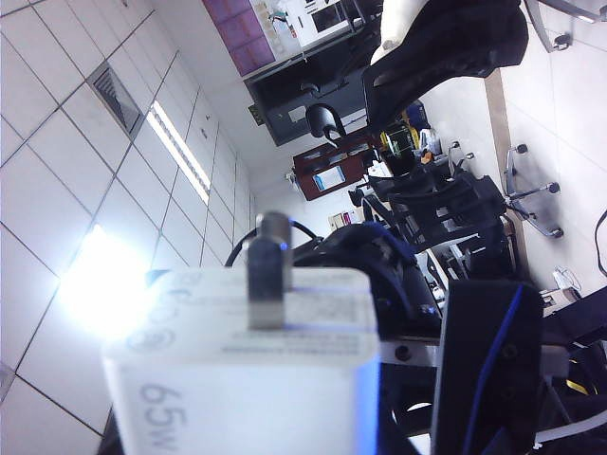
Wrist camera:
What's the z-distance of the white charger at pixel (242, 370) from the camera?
It's roughly 0.071 m from the lens.
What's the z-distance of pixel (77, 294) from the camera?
It's roughly 2.492 m from the lens.
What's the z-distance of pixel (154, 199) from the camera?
It's roughly 3.799 m from the lens.
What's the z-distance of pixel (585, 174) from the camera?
It's roughly 2.385 m from the lens.
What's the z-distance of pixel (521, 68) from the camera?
It's roughly 2.626 m from the lens.
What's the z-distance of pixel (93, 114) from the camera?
It's roughly 3.397 m from the lens.
